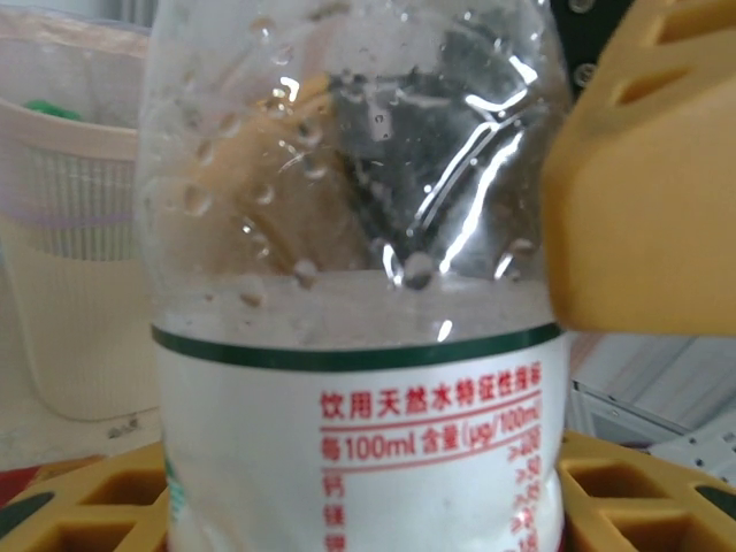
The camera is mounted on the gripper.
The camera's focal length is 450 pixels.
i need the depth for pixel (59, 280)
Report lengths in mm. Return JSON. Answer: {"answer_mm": 308}
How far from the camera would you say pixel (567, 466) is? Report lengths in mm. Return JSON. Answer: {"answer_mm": 69}
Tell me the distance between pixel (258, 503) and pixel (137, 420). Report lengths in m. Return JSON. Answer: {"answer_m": 0.454}
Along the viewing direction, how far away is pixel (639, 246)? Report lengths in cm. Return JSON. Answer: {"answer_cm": 3.7}
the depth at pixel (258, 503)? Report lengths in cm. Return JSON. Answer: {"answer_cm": 5.1}
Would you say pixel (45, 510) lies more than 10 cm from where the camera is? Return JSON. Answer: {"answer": false}
